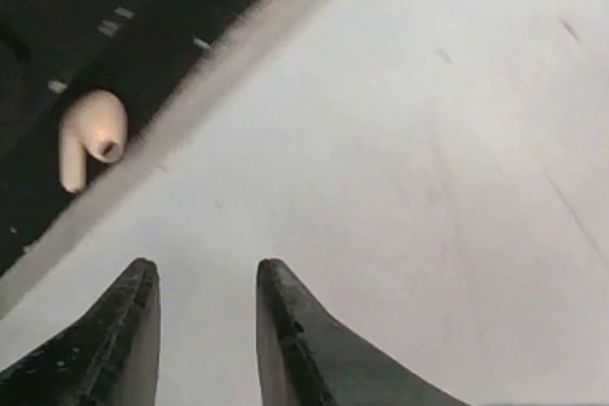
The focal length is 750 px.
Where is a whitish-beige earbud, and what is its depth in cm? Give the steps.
Pixel: (96, 125)
Edges: (59, 141), (125, 141)
Size in pixels = 125 − 59 = 66 px
Real size ≈ 1.8 cm
Depth = focal length × real size ÷ size in pixels = 750 × 1.8 ÷ 66 = 20.5 cm
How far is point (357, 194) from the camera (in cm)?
21.5
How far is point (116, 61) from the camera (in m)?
0.193
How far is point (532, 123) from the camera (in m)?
0.214
